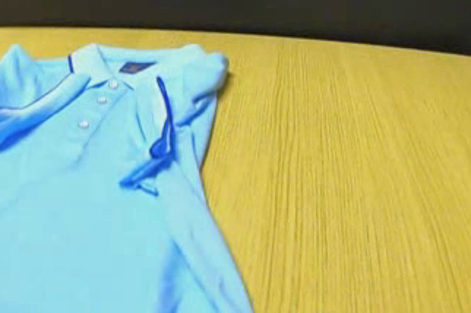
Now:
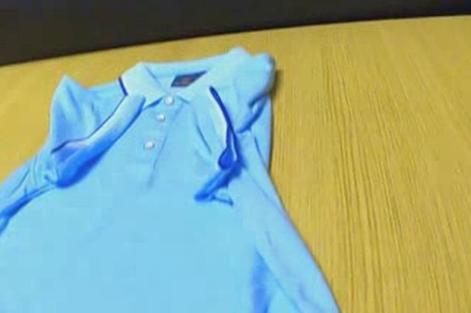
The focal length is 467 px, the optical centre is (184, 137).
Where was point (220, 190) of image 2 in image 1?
[146, 180]
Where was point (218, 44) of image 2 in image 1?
[176, 38]
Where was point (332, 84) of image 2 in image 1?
[282, 94]
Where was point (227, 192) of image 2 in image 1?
[154, 182]
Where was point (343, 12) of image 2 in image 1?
[307, 27]
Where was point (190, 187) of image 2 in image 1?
[117, 172]
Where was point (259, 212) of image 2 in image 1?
[184, 208]
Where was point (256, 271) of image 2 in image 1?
[170, 266]
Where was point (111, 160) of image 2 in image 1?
[43, 133]
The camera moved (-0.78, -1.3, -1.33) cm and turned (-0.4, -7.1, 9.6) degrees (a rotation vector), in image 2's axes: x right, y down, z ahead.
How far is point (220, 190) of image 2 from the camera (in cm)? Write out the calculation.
In image 1: (146, 180)
Lens distortion: too large to triangulate
Estimated depth ≈ 36.0 cm
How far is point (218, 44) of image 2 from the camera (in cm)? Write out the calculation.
In image 1: (176, 38)
Lens distortion: too large to triangulate
Estimated depth ≈ 63.8 cm
